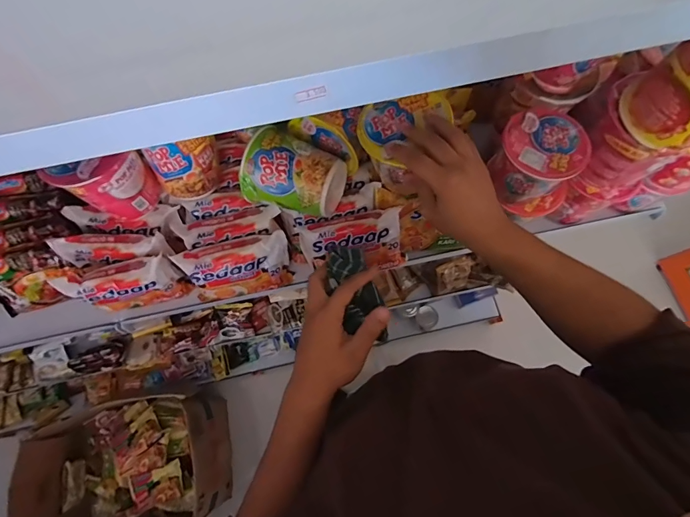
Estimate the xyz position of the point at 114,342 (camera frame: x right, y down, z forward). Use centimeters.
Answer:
(-56.8, 20.6, 94.2)

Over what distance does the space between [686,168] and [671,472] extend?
413 millimetres

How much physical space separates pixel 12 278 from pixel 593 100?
865mm

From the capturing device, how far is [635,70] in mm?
485

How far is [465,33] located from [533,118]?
356mm

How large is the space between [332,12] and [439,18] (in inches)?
7.69

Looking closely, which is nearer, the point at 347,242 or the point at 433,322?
the point at 347,242

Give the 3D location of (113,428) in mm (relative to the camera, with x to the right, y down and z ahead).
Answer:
(-730, 537, 1205)

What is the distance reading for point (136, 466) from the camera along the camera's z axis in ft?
3.465

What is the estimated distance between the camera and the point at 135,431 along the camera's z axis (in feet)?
3.557

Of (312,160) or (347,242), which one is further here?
(347,242)

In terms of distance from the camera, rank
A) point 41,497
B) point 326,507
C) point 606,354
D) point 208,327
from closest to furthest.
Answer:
point 326,507 → point 606,354 → point 208,327 → point 41,497

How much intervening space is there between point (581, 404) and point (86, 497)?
1.502m

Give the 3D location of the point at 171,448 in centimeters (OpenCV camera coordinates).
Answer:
(-50.4, 55.0, 110.9)

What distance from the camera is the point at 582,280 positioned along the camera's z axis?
1.288ft

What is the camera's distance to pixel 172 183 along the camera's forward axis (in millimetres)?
498

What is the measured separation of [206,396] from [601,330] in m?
1.199

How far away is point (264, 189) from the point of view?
474 mm

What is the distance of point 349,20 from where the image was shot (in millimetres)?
701

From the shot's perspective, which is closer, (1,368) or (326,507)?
(326,507)

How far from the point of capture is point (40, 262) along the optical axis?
52.2cm

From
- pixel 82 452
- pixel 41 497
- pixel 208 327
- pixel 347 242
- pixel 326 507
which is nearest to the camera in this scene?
pixel 326 507

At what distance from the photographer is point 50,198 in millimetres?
535
